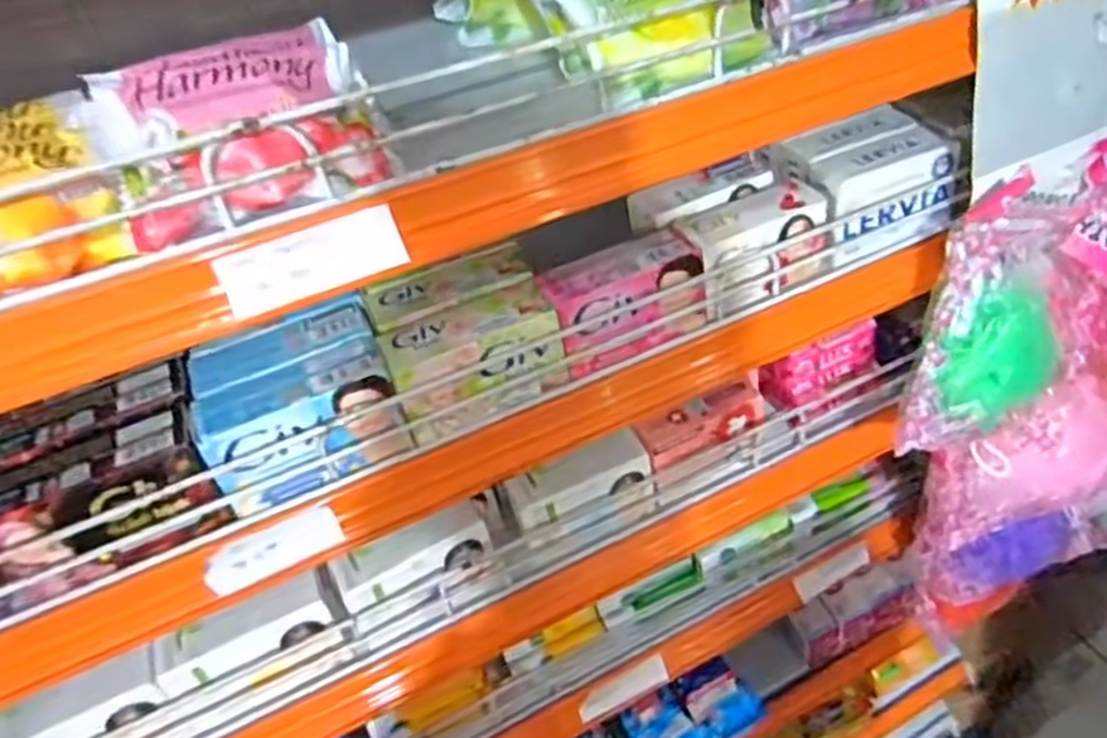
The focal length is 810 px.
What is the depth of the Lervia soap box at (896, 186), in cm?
53.3
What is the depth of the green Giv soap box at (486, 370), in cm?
44.4
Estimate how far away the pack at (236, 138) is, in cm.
35.0
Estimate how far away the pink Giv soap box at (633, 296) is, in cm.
47.1
